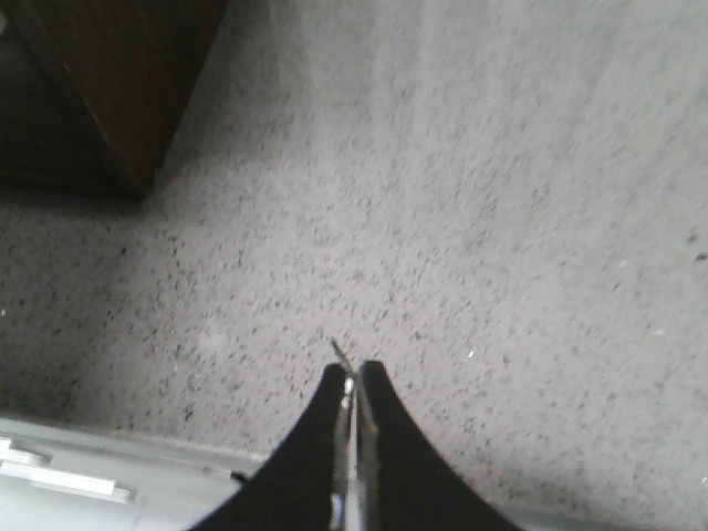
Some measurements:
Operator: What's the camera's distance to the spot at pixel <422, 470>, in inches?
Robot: About 3.0 inches.
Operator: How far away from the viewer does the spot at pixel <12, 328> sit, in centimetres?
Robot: About 27.3 centimetres.
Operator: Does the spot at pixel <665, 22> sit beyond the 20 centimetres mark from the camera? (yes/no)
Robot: Yes.
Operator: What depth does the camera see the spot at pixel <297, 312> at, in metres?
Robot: About 0.273 metres.
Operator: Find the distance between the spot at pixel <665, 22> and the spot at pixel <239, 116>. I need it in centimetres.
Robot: About 29.6 centimetres.
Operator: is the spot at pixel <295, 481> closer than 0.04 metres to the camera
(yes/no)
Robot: No.
